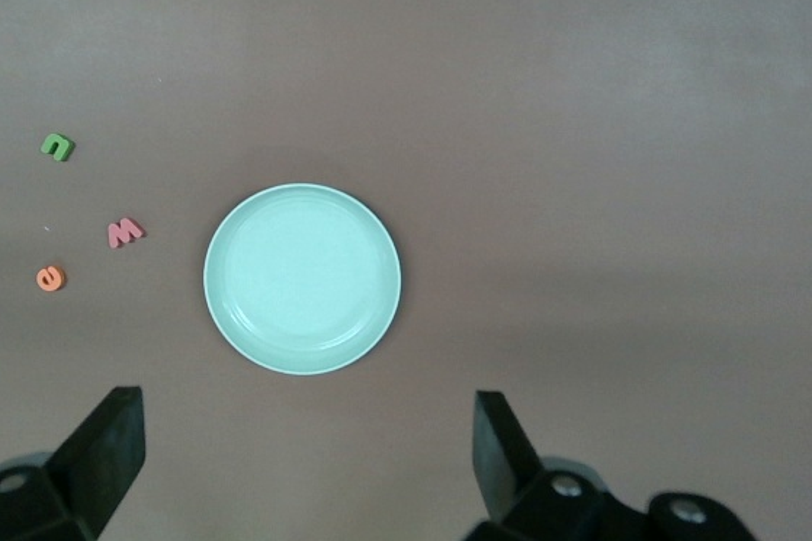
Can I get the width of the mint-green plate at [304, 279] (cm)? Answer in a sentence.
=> The real width of the mint-green plate at [304, 279] is roughly 19.8 cm.
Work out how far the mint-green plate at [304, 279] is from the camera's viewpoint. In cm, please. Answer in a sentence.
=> The scene depth at the mint-green plate at [304, 279] is 58.4 cm.
